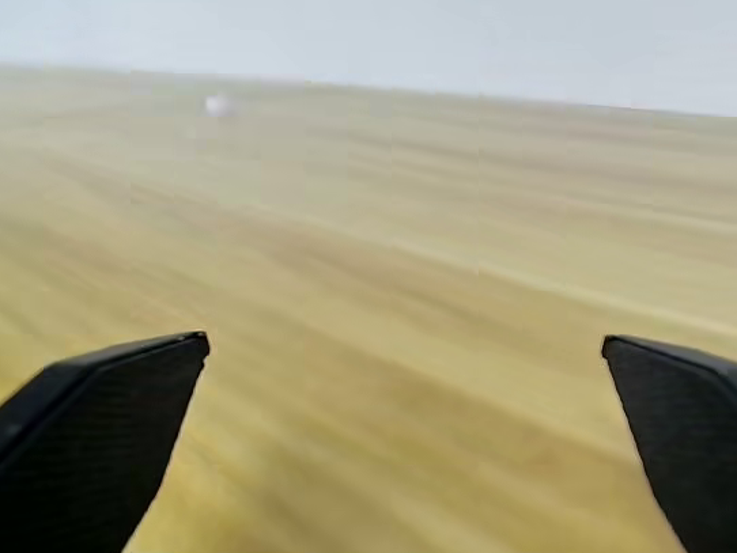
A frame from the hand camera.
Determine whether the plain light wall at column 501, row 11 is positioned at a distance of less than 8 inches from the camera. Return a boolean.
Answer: false
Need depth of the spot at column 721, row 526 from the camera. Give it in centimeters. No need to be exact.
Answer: Around 6 centimeters.
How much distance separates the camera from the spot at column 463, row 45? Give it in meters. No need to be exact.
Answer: Looks like 0.53 meters.
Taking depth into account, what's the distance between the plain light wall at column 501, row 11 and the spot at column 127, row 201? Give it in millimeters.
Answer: It comes to 449 millimeters.
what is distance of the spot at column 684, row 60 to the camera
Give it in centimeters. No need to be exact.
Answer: The camera is 42 centimeters from the spot at column 684, row 60.
